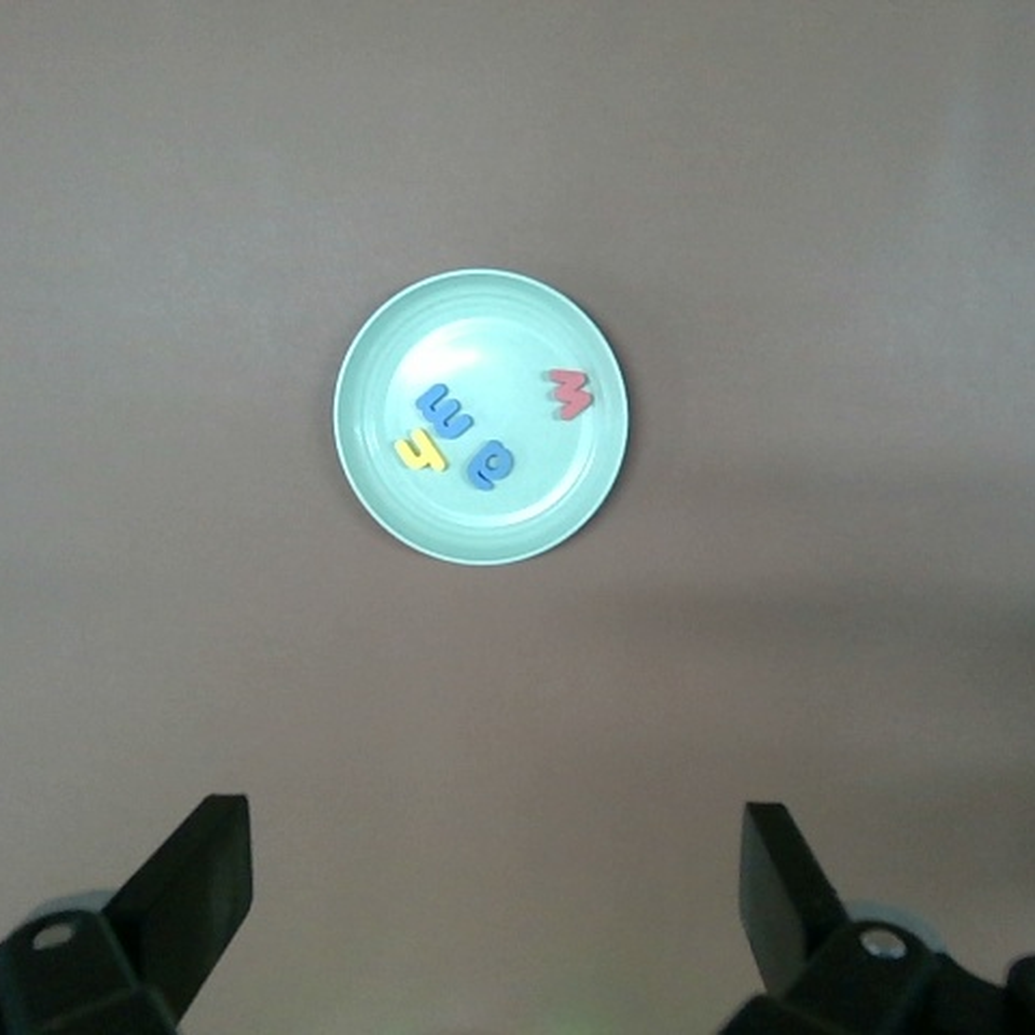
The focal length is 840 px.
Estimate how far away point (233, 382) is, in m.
0.585
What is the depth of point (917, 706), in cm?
63.0
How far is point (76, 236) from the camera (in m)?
0.567
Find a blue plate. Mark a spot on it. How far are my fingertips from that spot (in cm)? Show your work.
Where the fingertips would meet: pixel (497, 842), depth: about 16.4 cm
Blue plate: pixel (479, 408), depth: about 58.1 cm
Ahead = object depth - fingertip depth = 58.1 - 16.4 = 41.7 cm
Right of the fingertips: about -3.8 cm
Down from the fingertips: about -14.4 cm
Straight-line distance = sqrt(ahead^2 + right^2 + down^2) = sqrt(41.7^2 + (-3.8)^2 + (-14.4)^2) = 44.3 cm
